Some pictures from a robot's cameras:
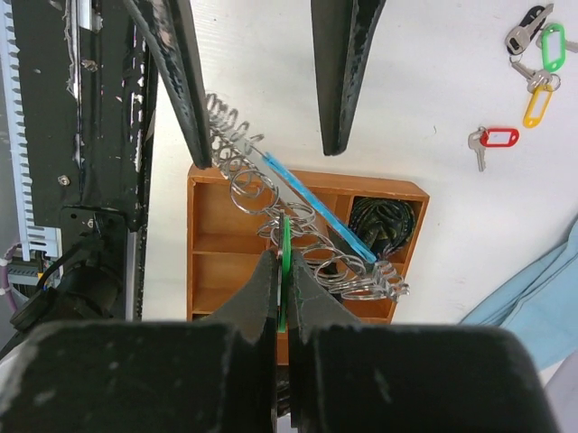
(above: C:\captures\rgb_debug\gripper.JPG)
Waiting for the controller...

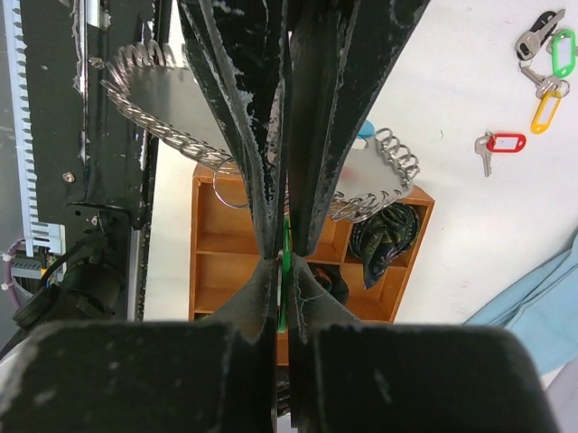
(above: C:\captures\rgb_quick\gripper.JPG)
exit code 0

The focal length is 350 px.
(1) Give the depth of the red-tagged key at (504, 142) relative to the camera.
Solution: approximately 41.1 cm
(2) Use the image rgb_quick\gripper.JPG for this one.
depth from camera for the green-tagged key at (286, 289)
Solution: approximately 10.4 cm
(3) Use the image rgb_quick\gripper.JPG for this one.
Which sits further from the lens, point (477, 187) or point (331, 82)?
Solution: point (477, 187)
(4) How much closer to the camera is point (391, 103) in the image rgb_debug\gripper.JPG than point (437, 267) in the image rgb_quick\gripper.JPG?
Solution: 10.1 cm
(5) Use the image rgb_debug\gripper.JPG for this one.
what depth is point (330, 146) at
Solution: approximately 11.7 cm
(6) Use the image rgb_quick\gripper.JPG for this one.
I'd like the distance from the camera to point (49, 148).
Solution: approximately 36.4 cm
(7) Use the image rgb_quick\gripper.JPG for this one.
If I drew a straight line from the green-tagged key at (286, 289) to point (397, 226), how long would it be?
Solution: approximately 28.6 cm
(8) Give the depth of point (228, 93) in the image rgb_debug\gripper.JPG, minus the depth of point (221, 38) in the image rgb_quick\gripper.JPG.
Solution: 29.5 cm
